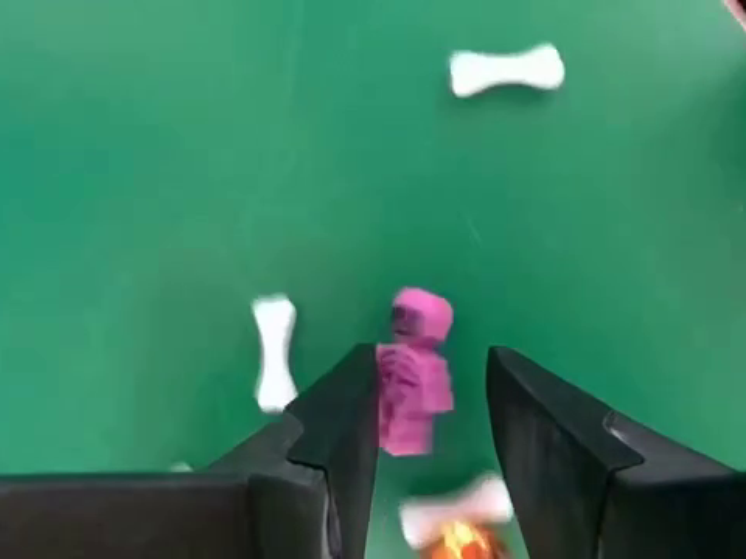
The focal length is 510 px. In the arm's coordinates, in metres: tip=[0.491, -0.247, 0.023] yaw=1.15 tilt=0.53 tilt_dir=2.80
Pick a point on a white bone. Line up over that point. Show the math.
White bone: at (532, 69)
Going straight down, the gripper lands at: (433, 371)
Gap right in the picture ≈ 0.025 m
Gap up in the picture ≈ 0.069 m
Picture right, in the arm's axes = (cos(yaw), sin(yaw)) = (cos(1.15), sin(1.15)) = (0.408, 0.913)
Picture up, in the arm's axes = (-sin(yaw), cos(yaw)) = (-0.913, 0.408)
Move = gap right * picture right + gap up * picture up = 0.025 * (0.408, 0.913) + 0.069 * (-0.913, 0.408) = (-0.053, 0.051) m
Goal = tip + move = (0.491, -0.247) + (-0.053, 0.051) = (0.438, -0.196) m
Length of the move = sqrt((-0.053)^2 + 0.051^2) = 0.074 m
Already lined up (within 0.02 m)? 0.074 >= 0.02, so no
